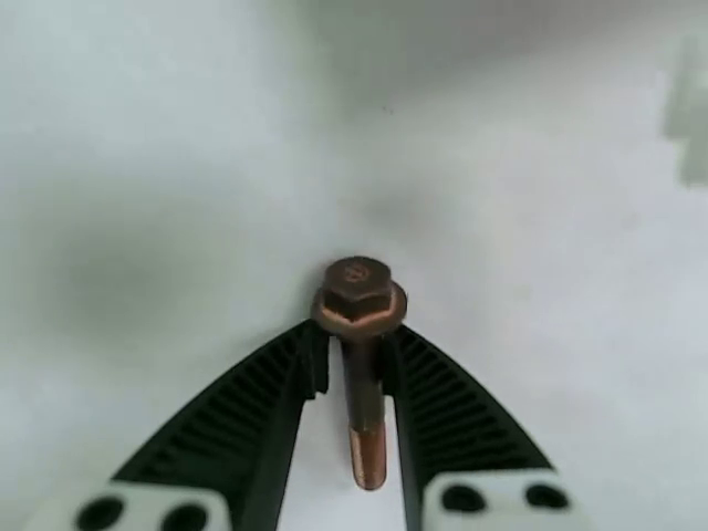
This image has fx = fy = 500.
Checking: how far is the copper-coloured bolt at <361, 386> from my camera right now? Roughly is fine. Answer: about 13 cm
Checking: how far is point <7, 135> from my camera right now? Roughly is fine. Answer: about 10 cm
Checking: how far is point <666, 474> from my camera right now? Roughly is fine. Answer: about 16 cm
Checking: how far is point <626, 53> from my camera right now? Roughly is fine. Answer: about 10 cm
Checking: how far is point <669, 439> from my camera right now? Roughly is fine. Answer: about 15 cm
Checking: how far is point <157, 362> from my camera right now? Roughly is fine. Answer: about 14 cm
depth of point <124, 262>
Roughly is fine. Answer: about 12 cm
